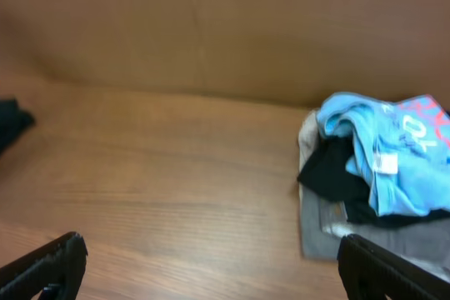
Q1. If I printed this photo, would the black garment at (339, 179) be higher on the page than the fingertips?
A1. Yes.

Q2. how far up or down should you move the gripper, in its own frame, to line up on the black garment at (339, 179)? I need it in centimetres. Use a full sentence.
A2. The up/down move of the end effector in its own frame that lines it up with the black garment at (339, 179) is 15.0 cm down.

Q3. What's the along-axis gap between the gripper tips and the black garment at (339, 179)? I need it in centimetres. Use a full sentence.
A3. The remaining forward travel before the fingers are even with the black garment at (339, 179) is 29.7 cm.

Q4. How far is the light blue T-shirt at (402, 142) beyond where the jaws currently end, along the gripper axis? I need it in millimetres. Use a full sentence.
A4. Counting only the direction the gripper points, the light blue T-shirt at (402, 142) is ahead of the jaw tips by 286 mm.

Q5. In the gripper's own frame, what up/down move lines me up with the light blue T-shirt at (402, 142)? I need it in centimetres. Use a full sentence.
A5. The up/down offset of the light blue T-shirt at (402, 142) from the tool axis, in the gripper's frame, is 8.2 cm down.

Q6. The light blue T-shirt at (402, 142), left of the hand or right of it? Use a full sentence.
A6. The light blue T-shirt at (402, 142) lies to the gripper's right.

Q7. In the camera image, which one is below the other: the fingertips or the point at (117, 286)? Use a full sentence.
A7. The point at (117, 286) appears below the fingertips in the camera image.

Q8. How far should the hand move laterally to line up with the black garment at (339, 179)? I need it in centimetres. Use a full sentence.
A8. Measured left/right from the fingertips, the black garment at (339, 179) sits 20.0 cm right.

